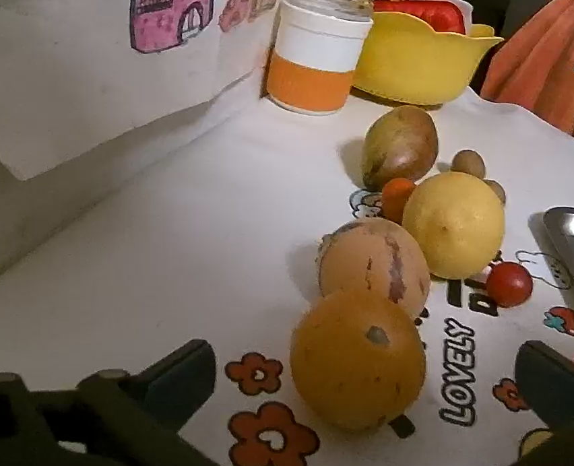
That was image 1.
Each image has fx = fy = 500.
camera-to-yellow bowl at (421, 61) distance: 18 inches
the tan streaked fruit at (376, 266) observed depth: 8 inches
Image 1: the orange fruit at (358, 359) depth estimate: 6 inches
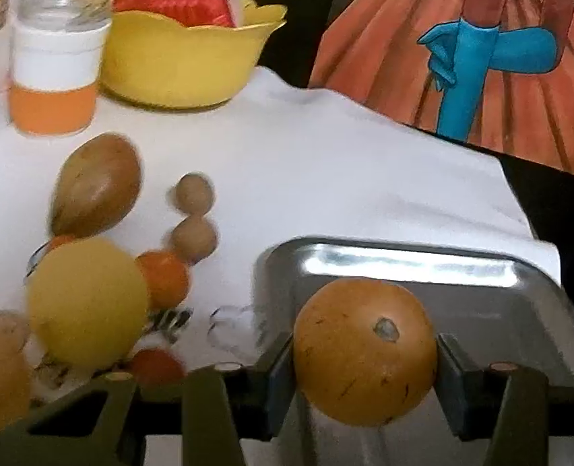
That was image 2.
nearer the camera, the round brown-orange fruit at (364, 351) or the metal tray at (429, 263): the round brown-orange fruit
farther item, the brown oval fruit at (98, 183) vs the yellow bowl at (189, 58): the yellow bowl
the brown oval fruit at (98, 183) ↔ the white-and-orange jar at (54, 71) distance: 5 inches
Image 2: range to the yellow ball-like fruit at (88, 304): 8 inches
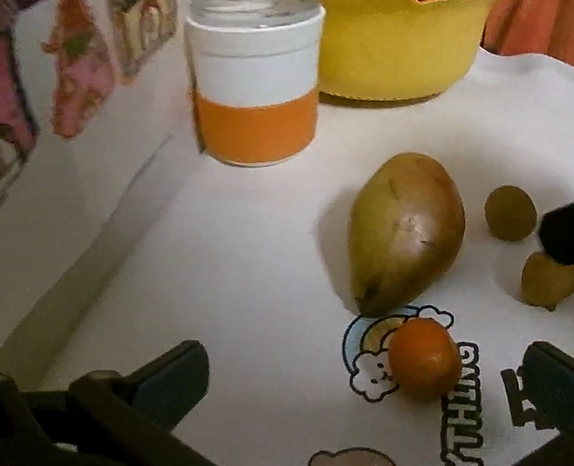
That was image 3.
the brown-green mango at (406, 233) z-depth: 8 inches
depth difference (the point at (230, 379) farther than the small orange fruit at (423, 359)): 1 inch
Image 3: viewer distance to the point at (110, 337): 8 inches
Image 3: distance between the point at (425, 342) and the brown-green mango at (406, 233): 2 inches
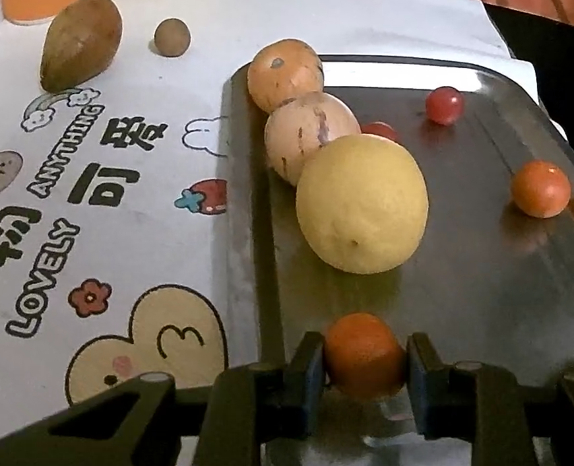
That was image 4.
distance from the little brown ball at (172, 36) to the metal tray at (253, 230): 8 inches
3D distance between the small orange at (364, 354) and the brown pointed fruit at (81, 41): 11 inches
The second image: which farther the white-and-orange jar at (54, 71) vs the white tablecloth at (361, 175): the white tablecloth
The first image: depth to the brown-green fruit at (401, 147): 13 inches
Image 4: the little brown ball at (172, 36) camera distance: 13 inches
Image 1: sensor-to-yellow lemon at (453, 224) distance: 9 inches
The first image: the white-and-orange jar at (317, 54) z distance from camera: 16 inches
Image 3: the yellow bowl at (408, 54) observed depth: 13 inches
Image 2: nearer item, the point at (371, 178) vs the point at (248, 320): the point at (248, 320)
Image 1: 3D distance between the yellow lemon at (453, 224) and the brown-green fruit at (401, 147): 4 inches
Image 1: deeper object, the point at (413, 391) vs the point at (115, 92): the point at (115, 92)
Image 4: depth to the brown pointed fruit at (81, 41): 11 inches
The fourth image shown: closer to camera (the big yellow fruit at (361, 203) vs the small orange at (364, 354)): the small orange
